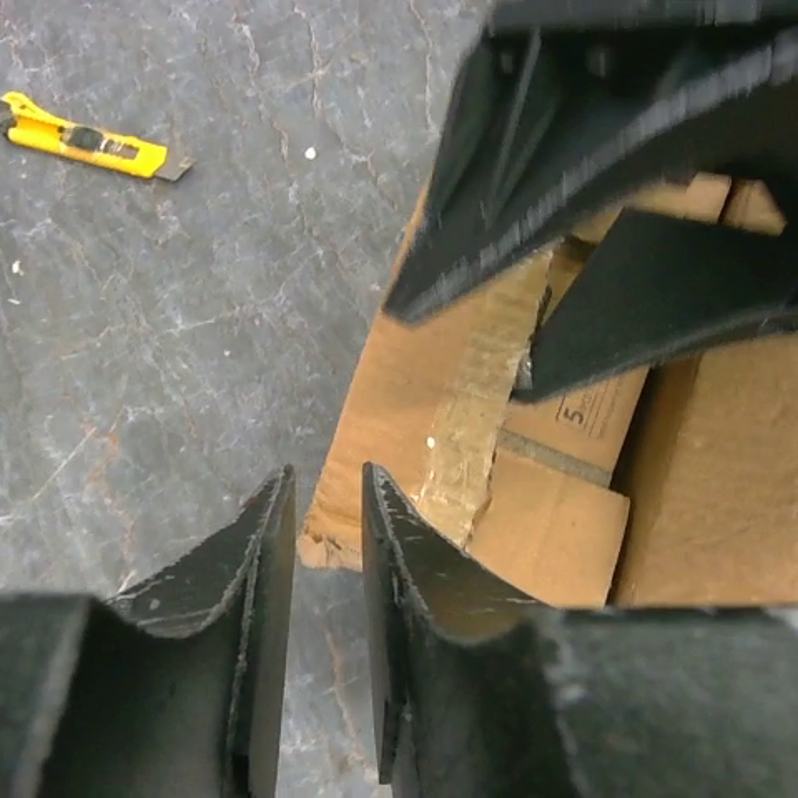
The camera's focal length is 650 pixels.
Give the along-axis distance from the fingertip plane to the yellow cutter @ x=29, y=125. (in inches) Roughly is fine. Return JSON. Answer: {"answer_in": 13}
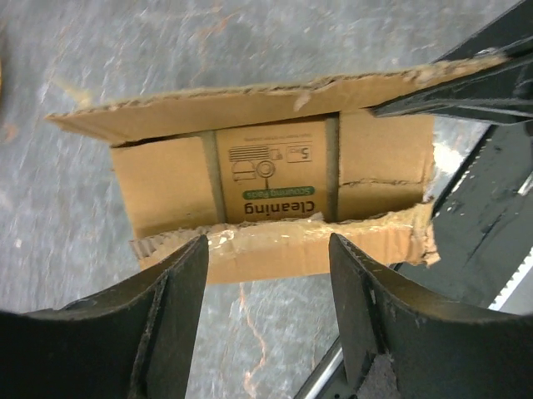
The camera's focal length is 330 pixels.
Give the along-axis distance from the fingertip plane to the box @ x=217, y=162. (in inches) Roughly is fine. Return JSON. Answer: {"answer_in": 3}
